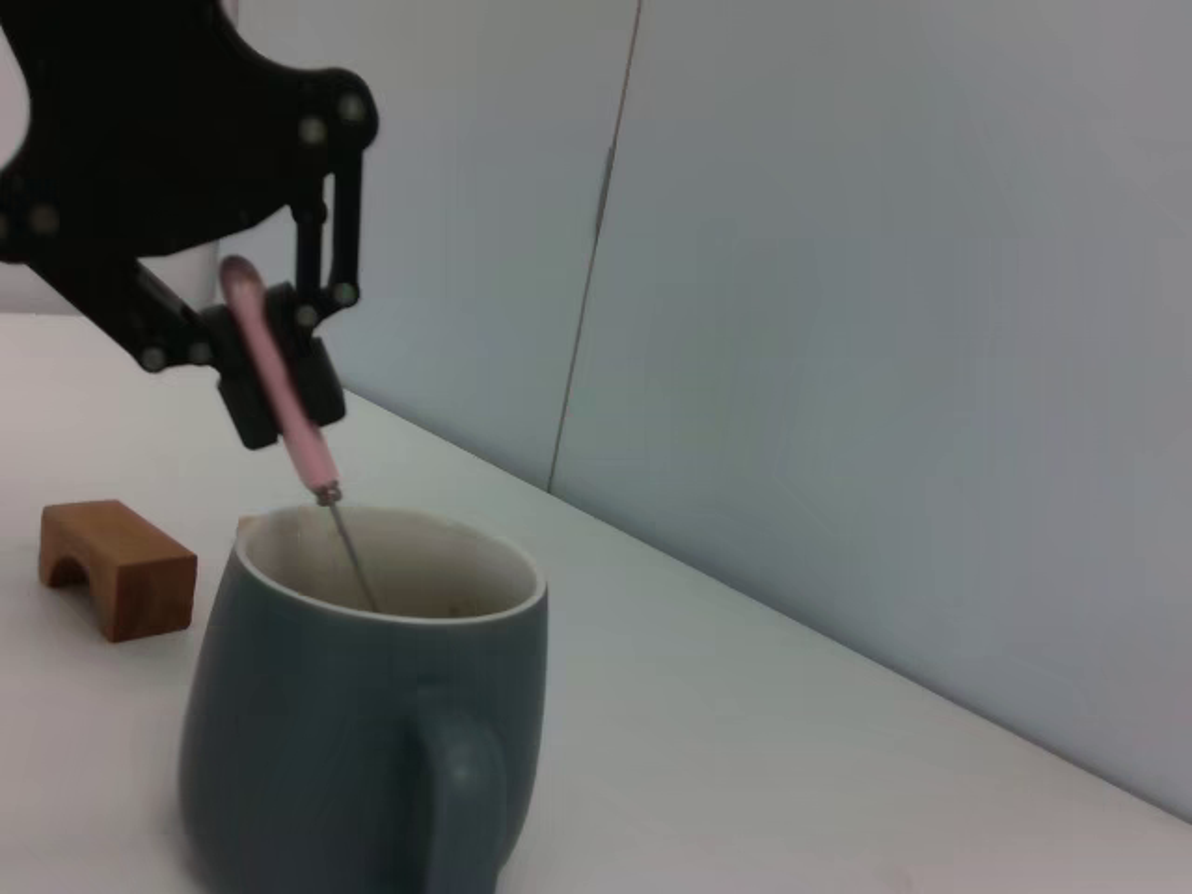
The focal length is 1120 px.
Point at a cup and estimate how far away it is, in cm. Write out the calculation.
Pixel: (364, 716)
Edge pixels: (191, 686), (541, 726)
Span in the image = sqrt((541 - 191)^2 + (726 - 686)^2) = 352 px
Actual span ≈ 8.8 cm
Distance from the camera = focal length * actual span / span in the image = 1120 * 8.8 / 352 = 28.0 cm
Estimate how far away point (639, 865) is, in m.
0.335
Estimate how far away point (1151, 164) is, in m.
0.435
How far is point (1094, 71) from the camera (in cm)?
44.8
